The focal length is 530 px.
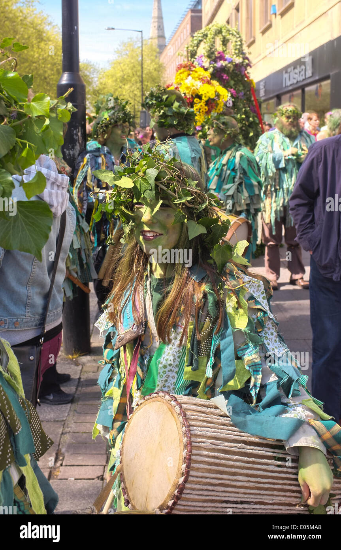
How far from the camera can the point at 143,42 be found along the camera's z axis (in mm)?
55094

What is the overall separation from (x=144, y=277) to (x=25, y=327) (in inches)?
28.0

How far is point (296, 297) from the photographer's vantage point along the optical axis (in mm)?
6961

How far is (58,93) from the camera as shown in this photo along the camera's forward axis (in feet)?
15.9

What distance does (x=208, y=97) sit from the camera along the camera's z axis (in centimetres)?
657

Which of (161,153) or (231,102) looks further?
(231,102)

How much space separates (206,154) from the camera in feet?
22.1

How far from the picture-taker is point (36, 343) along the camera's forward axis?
2613mm

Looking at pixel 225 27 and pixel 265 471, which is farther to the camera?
pixel 225 27

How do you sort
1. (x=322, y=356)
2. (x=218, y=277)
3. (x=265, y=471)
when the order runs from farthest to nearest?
(x=322, y=356), (x=218, y=277), (x=265, y=471)

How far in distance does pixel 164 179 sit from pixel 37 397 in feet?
4.31

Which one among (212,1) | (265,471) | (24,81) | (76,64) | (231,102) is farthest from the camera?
(212,1)

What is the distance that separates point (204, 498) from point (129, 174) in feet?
4.03

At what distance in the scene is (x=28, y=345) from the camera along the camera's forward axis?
2.58 metres

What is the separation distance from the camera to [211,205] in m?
2.17

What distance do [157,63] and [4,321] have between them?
5576 cm

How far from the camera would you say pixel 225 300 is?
6.56 ft

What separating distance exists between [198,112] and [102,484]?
484 cm

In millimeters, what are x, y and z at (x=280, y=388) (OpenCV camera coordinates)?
(383, 394, 1838)

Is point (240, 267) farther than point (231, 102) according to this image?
No

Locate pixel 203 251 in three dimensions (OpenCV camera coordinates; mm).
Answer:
(134, -96, 2162)

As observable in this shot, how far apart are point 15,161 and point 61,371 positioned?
3.84 m

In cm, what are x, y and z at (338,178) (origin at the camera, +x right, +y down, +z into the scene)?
(108, -62, 338)
